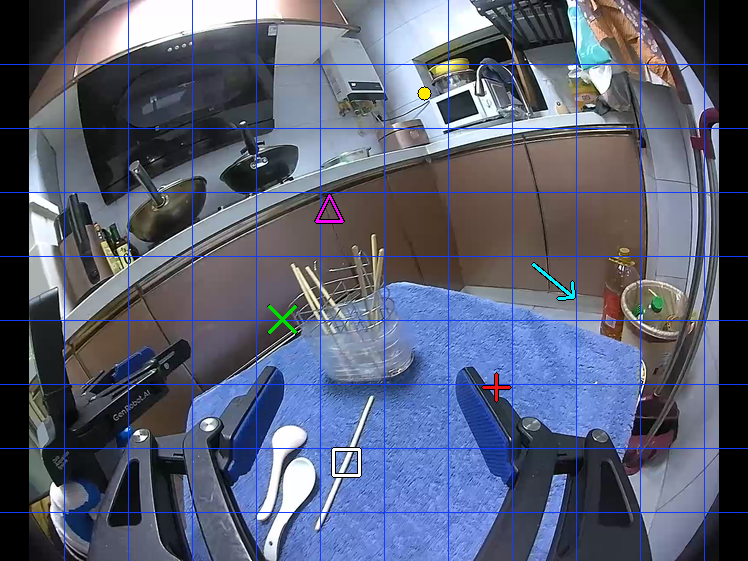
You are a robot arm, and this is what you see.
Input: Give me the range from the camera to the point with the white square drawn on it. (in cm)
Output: 25.8 centimeters.
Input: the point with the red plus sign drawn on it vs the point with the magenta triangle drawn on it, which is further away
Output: The point with the magenta triangle drawn on it.
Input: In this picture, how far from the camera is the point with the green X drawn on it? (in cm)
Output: 69.5 centimeters.
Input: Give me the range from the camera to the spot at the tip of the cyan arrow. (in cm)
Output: 87.3 centimeters.
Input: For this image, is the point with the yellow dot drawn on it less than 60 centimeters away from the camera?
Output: Nope.
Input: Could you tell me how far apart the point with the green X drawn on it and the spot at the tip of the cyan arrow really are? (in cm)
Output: 110.7 centimeters.
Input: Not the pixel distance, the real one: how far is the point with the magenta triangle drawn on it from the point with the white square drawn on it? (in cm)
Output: 67.9 centimeters.
